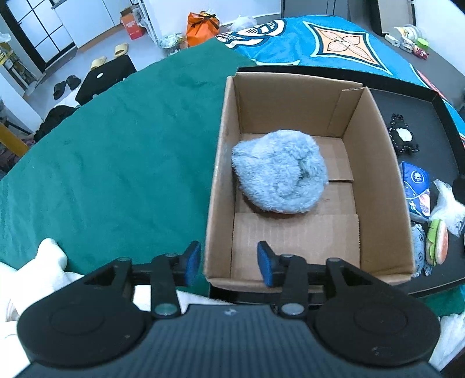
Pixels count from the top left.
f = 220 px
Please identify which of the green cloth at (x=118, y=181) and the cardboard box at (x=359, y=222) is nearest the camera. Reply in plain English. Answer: It's the cardboard box.
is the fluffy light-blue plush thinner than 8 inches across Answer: yes
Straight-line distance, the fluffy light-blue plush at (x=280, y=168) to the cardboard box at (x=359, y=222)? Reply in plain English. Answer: ~4.5 inches
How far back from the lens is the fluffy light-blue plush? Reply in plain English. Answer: 6.9 inches or so.
